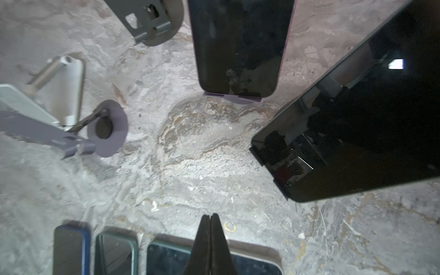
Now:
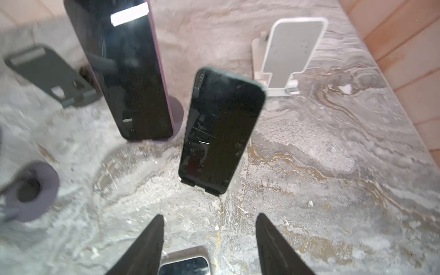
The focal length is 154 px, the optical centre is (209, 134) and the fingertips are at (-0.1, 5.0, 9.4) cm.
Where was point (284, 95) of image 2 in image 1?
out of view
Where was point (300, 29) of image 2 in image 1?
out of view
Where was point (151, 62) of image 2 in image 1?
out of view
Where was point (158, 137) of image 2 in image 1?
[245, 94]
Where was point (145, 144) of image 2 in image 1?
[220, 102]
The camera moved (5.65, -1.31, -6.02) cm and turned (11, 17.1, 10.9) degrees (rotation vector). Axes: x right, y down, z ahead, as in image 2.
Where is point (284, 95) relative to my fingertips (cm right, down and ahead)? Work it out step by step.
In image 1: out of view, so can't triangulate
Depth by eye ~ 25.9 cm
Right of the camera ~ 12.7 cm
Down from the camera ~ -6.2 cm
Offset = (right, down, depth) - fingertips = (12.7, -6.2, 25.9) - (-0.1, 5.0, 9.4) = (12.8, -11.2, 16.5) cm
Would the fingertips close on that exact spot? no
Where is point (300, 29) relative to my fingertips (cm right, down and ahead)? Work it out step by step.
In image 1: out of view, so can't triangulate
Depth by eye ~ 18.7 cm
Right of the camera ~ 11.2 cm
Down from the camera ~ -12.1 cm
Offset = (right, down, depth) - fingertips = (11.2, -12.1, 18.7) - (-0.1, 5.0, 9.4) = (11.3, -17.1, 9.3) cm
Would the fingertips close on that exact spot? no
